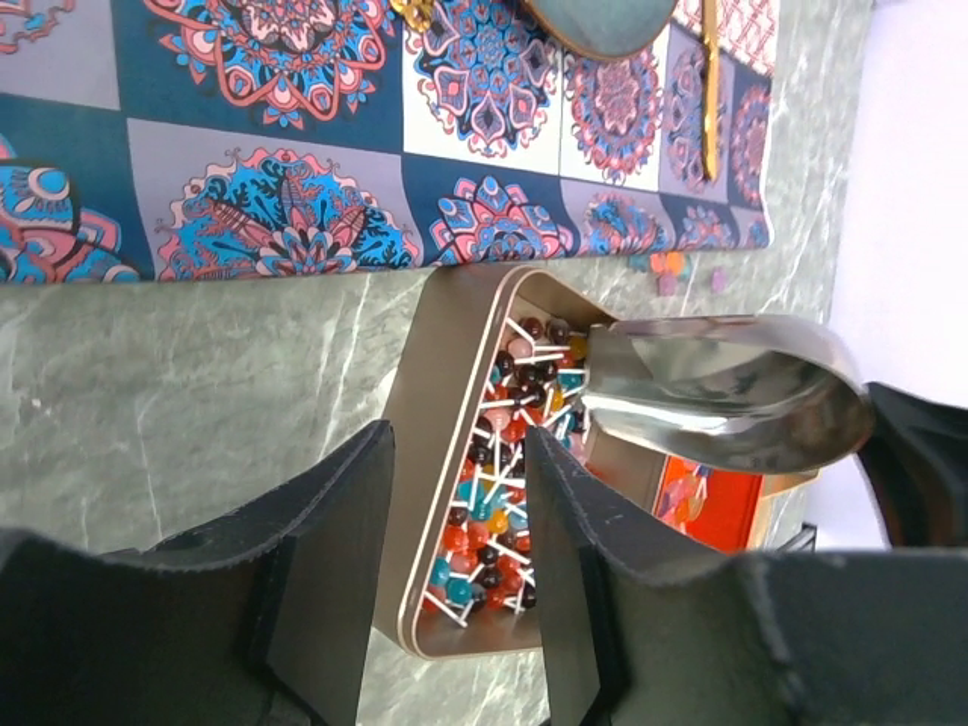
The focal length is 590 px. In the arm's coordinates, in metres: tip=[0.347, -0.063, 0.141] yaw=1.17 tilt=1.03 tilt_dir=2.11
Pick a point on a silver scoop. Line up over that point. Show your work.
Silver scoop: pixel (761, 394)
Where the gripper would land: (247, 381)
Offset right in the image: about 0.223 m
Offset up in the image: about -0.014 m
Image right, in the arm's axes = (cos(yaw), sin(yaw)) = (cos(1.17), sin(1.17)) = (0.390, 0.921)
Image up, in the arm's axes = (-sin(yaw), cos(yaw)) = (-0.921, 0.390)
Move = offset right * image right + offset up * image up = 0.223 * (0.390, 0.921) + (-0.014) * (-0.921, 0.390) = (0.100, 0.200) m
New position = tip + move = (0.347, -0.063) + (0.100, 0.200) = (0.447, 0.137) m
Distance to move = sqrt(0.100^2 + 0.200^2) = 0.224 m
Lined up to begin with (within 0.02 m)? 0.224 >= 0.02, so no
